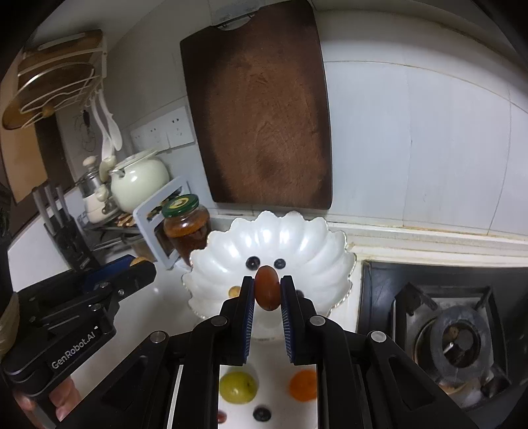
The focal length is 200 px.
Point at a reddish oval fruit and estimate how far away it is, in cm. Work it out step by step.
Position in the image: (267, 288)
Edges: (267, 265), (267, 311)
Apparent span = 311 - 265 = 46 px
Actual span ~ 2.9 cm
Depth = focal length * actual span / apparent span = 200 * 2.9 / 46 = 12.6 cm
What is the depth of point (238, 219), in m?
0.430
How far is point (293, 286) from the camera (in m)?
0.108
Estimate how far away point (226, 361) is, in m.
0.066
